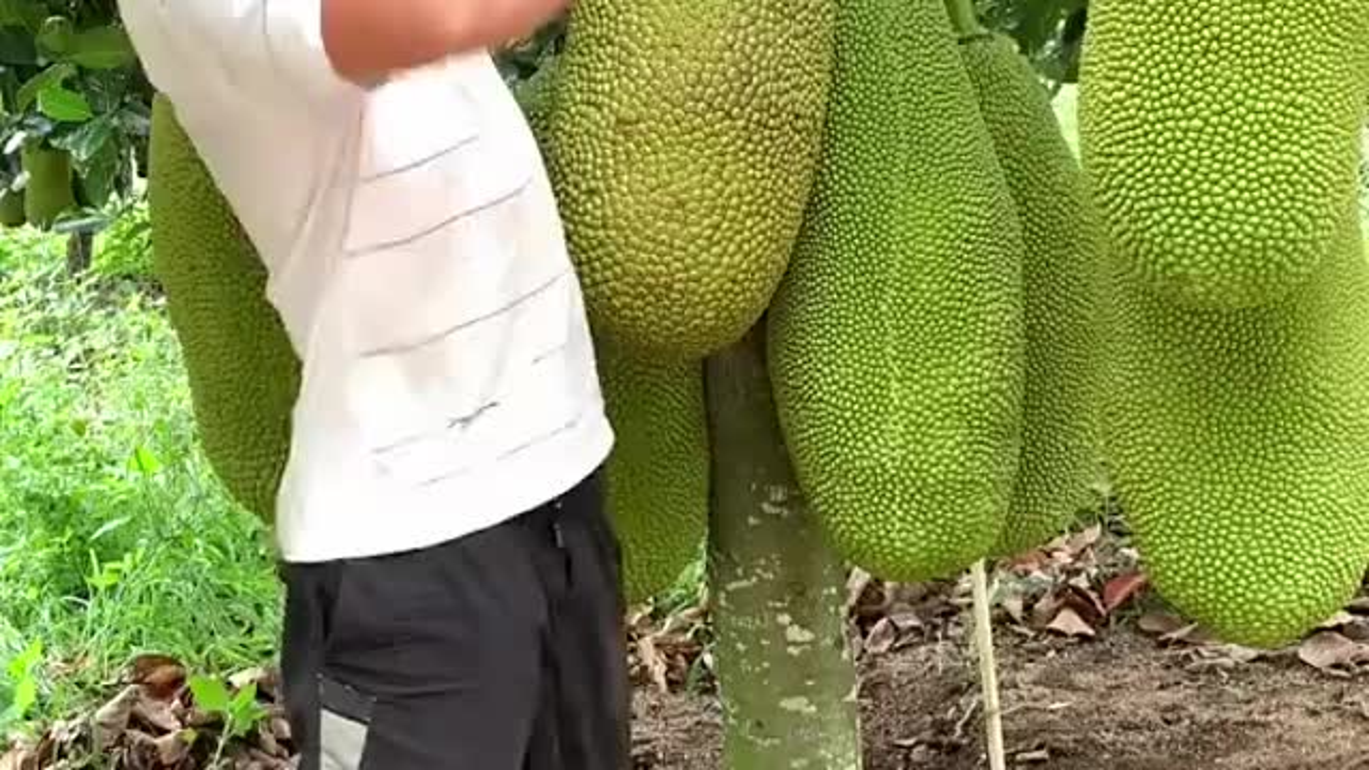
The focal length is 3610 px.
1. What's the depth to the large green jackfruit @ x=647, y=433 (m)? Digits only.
3.90
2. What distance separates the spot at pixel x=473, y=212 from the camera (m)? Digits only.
3.54
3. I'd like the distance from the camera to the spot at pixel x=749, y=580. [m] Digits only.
3.99
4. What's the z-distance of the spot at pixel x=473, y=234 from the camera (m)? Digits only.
3.54
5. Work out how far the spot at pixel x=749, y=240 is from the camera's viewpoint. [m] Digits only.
3.57
